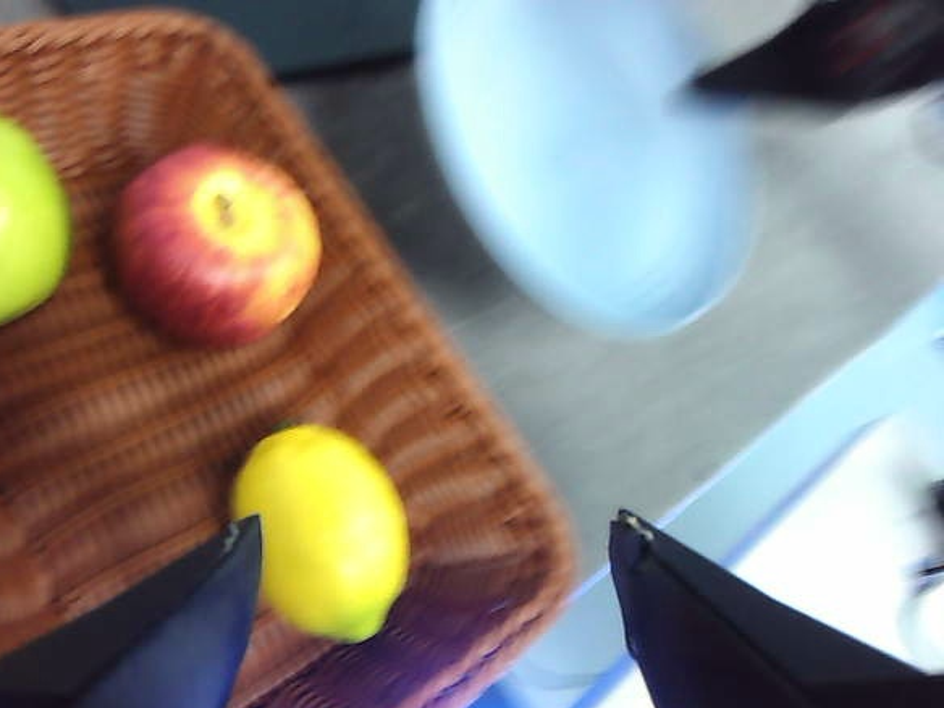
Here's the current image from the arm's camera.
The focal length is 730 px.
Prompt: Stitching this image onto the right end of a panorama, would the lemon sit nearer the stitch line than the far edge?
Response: yes

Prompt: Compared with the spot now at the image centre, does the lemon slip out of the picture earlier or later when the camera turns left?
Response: later

